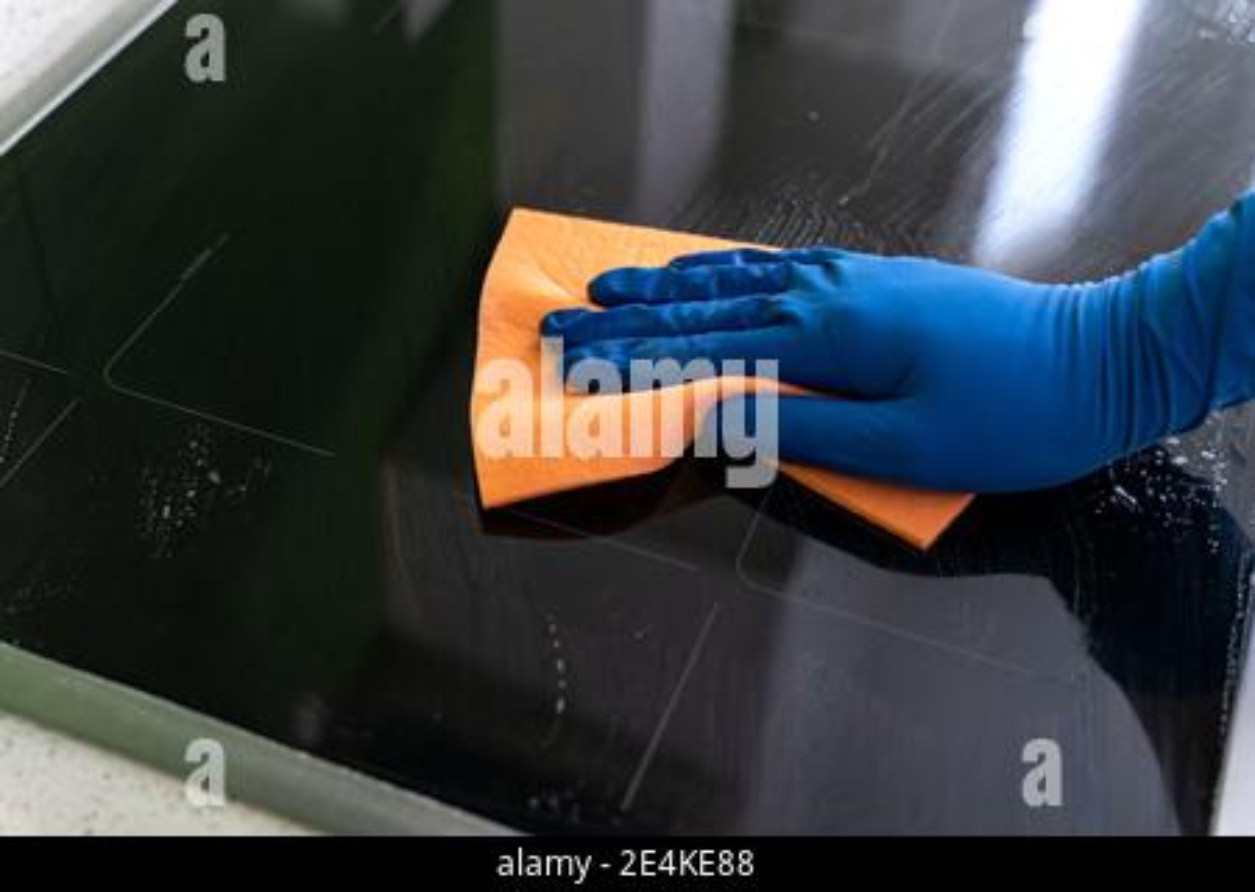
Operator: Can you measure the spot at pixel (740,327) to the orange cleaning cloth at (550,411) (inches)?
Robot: 2.5 inches
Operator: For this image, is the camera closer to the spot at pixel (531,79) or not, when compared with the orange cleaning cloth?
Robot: no
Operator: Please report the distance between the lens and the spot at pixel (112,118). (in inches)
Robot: 33.0 inches
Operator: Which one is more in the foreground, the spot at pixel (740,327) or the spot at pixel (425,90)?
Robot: the spot at pixel (740,327)
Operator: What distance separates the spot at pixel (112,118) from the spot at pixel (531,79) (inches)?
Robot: 6.1 inches
